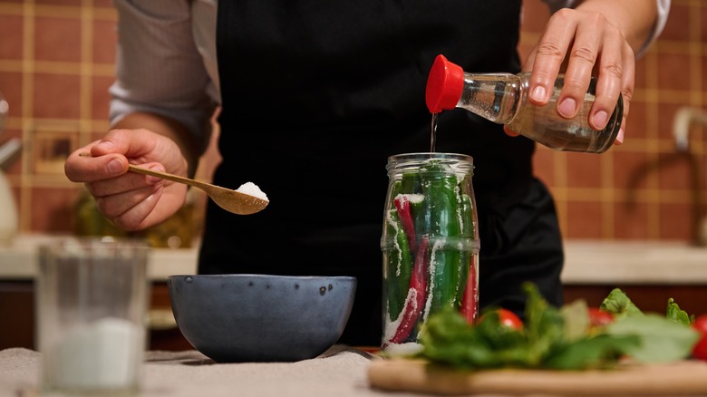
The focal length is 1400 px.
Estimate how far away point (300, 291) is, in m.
1.09
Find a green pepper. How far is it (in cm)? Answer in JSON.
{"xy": [442, 235], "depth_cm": 113.6}
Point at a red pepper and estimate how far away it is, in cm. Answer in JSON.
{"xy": [414, 295], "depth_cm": 112.5}
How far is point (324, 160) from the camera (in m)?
1.42
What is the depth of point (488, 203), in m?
1.44
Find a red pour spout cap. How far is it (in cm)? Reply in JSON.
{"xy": [443, 85], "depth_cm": 116.4}
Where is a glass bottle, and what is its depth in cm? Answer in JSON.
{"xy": [428, 245], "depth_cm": 113.2}
